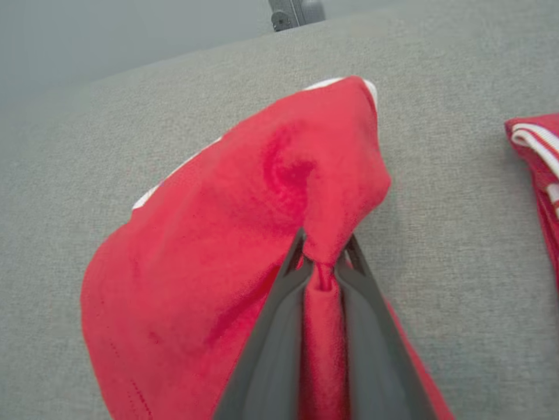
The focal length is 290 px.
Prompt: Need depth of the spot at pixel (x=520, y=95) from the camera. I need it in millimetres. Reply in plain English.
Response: The spot at pixel (x=520, y=95) lies at roughly 172 millimetres from the camera.

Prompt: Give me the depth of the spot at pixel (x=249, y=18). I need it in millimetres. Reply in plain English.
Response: The z-distance from the camera to the spot at pixel (x=249, y=18) is 553 millimetres.

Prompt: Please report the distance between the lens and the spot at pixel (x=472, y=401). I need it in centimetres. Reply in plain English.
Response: The range from the camera to the spot at pixel (x=472, y=401) is 12.5 centimetres.

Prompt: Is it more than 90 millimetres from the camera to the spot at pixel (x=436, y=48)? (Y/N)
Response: Y

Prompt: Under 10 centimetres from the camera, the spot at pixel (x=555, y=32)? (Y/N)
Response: N

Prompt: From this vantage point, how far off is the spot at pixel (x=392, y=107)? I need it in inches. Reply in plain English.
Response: The distance between the lens and the spot at pixel (x=392, y=107) is 7.9 inches.

